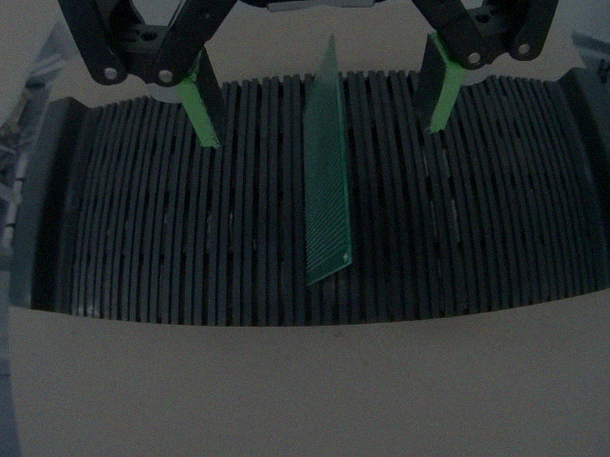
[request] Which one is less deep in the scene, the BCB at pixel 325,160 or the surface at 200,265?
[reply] the BCB at pixel 325,160
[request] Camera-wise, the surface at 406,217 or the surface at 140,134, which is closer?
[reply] the surface at 406,217
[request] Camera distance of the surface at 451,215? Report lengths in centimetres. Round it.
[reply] around 20cm
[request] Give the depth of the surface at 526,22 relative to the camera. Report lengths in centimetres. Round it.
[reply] around 7cm
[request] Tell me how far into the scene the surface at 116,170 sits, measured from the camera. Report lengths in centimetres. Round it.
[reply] around 23cm
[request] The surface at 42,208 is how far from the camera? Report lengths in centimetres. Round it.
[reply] around 21cm
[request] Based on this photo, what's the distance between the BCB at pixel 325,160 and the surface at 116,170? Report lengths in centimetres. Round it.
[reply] around 17cm
